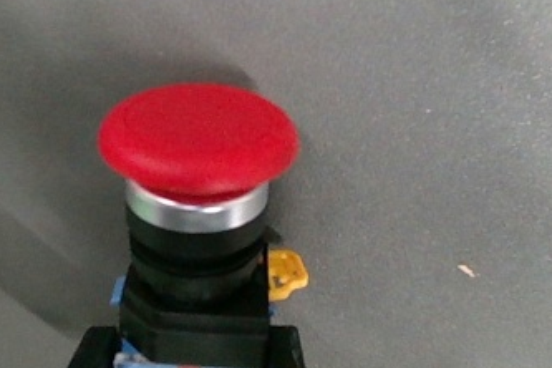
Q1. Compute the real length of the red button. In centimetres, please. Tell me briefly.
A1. Probably 3.7 centimeters.

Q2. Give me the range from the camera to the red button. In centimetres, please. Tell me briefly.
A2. Depth: 11.5 centimeters.

